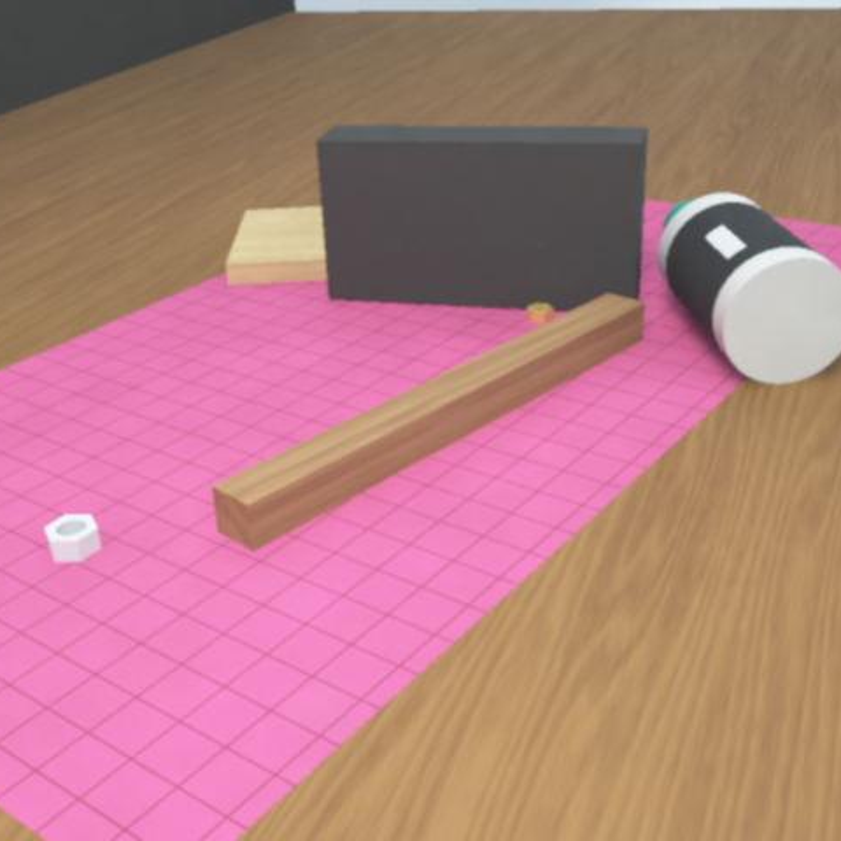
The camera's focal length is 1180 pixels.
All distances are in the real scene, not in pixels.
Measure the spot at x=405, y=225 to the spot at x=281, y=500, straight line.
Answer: 261 millimeters
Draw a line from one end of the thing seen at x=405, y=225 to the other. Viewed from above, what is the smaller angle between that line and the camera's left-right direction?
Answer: 14°
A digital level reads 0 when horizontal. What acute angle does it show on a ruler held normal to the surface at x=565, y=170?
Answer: 0°
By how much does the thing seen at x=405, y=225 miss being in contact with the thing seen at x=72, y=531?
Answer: 276 millimeters
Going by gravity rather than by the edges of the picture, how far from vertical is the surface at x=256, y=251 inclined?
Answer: 90°
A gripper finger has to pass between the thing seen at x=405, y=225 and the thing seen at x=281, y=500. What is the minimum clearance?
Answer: 23 millimeters
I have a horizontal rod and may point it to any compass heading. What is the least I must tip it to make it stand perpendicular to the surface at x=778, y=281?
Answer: 0°
